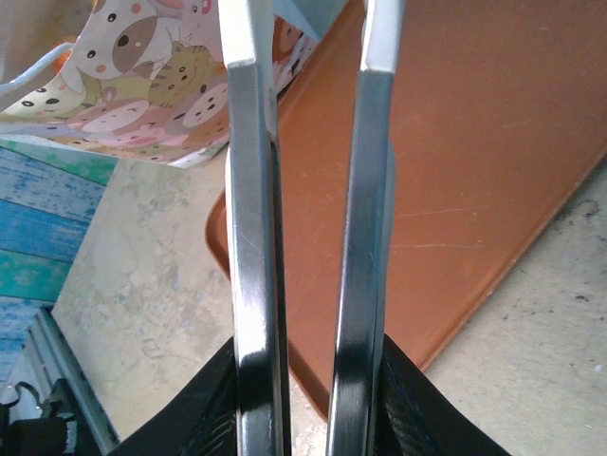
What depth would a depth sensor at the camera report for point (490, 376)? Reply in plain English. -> Judging by eye, point (490, 376) is 20.6 cm from the camera.
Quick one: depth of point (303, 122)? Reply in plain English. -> The z-distance from the camera to point (303, 122) is 36.4 cm.
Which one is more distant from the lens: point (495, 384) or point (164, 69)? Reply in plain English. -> Comparing how far point (495, 384) and point (164, 69) are from the camera, the farther is point (164, 69).
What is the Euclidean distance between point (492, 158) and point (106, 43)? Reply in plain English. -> The direct distance between point (492, 158) and point (106, 43) works out to 25.9 cm.
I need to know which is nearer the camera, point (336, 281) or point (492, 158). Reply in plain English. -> Looking at point (336, 281) and point (492, 158), what sits nearer the lens is point (492, 158).
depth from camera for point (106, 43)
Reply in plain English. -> The depth of point (106, 43) is 23.6 cm.
